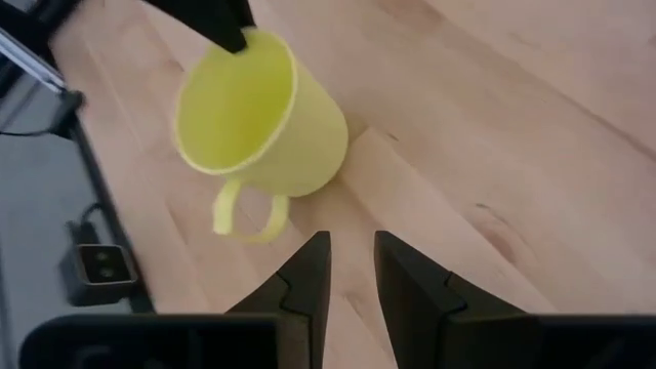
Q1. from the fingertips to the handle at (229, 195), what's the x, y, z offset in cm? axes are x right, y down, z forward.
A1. (-6.3, -1.4, 7.0)

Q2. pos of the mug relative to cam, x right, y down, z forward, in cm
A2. (-5.4, -6.3, 20.9)

